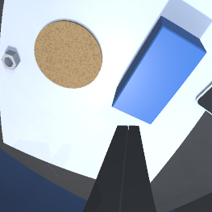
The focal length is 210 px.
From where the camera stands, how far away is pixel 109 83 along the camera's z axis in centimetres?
30.5

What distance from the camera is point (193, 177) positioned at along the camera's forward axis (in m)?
0.412

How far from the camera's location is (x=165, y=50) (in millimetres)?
210

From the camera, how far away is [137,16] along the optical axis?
239 millimetres

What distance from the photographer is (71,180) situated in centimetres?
49.2

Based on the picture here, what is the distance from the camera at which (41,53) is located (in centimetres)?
29.3

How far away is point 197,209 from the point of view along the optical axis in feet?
2.083

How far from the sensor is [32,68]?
31.7 centimetres
